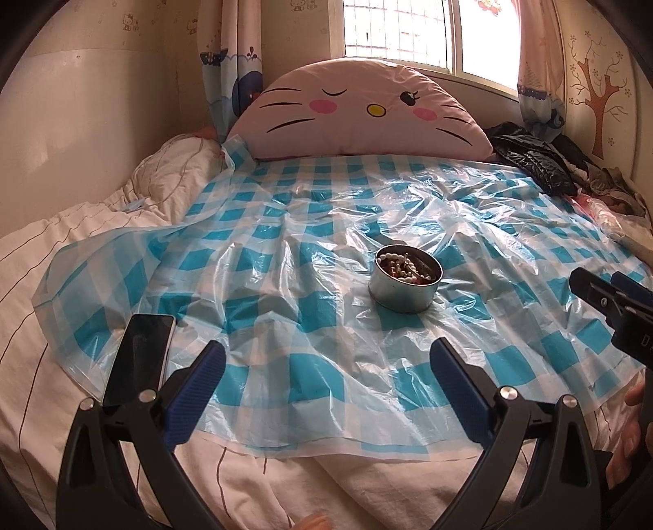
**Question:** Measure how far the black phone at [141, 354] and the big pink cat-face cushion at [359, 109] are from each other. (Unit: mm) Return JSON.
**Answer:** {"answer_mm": 959}

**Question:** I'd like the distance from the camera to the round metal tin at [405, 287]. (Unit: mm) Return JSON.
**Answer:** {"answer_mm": 299}

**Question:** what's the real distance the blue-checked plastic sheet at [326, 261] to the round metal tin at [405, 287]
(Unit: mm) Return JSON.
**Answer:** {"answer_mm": 128}

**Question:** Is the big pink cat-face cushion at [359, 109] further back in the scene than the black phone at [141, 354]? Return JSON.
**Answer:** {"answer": true}

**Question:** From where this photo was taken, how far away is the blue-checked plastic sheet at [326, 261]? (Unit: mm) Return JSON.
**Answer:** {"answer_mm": 376}

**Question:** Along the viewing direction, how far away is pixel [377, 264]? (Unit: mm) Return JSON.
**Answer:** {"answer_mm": 322}

